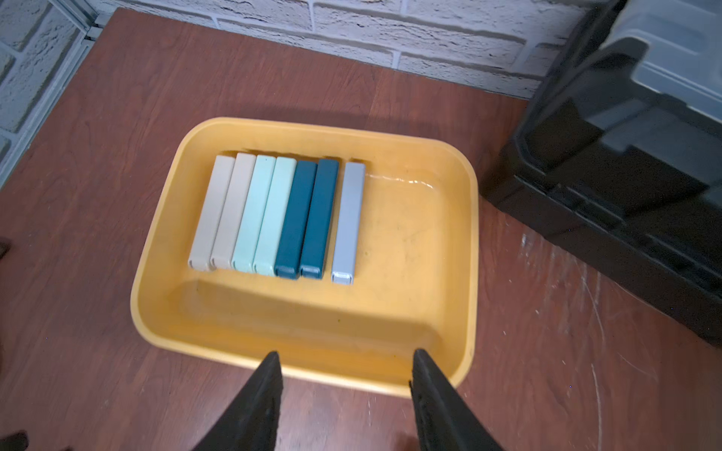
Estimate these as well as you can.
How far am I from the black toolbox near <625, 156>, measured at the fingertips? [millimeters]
240 mm.

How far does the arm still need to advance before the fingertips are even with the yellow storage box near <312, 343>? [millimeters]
152 mm.

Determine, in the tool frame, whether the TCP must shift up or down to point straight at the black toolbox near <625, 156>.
Up.

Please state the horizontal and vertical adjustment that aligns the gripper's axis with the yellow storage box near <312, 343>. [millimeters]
Left 50 mm and down 173 mm.

